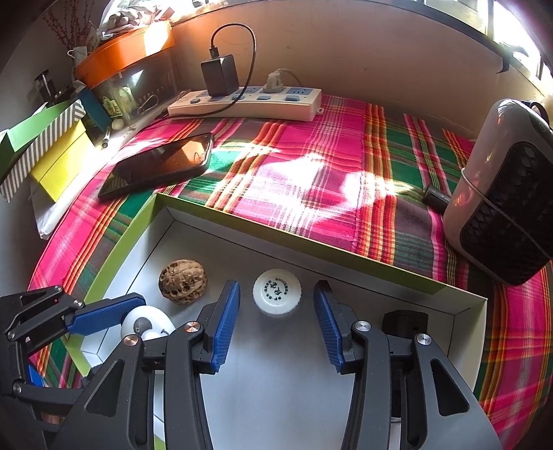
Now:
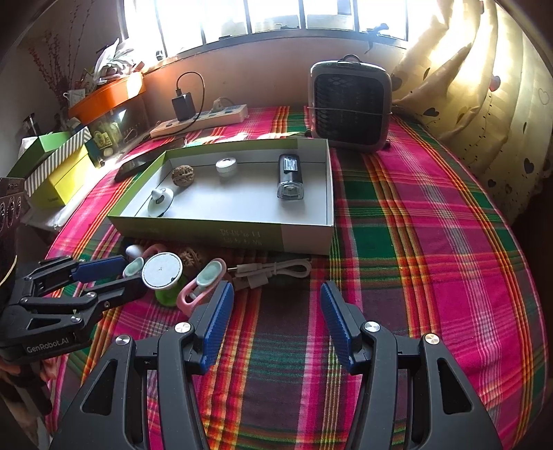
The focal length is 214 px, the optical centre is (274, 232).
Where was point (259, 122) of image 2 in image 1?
[342, 130]
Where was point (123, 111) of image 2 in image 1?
[139, 72]
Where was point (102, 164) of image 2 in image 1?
[104, 146]
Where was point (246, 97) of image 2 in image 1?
[321, 76]
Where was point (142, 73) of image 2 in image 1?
[172, 23]
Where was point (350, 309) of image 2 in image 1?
on the gripper
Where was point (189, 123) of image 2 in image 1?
[225, 105]
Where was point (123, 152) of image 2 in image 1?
[134, 128]
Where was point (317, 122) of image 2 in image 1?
[471, 222]
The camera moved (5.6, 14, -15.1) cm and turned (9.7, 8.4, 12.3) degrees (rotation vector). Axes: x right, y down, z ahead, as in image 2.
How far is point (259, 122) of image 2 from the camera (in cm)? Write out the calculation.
Same point in image 1: (342, 130)
Lens distortion: too large to triangulate
Depth by eye ≈ 41.3 cm
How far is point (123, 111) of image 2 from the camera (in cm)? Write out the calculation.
Same point in image 1: (139, 72)
Lens distortion: too large to triangulate
Depth by eye ≈ 44.0 cm
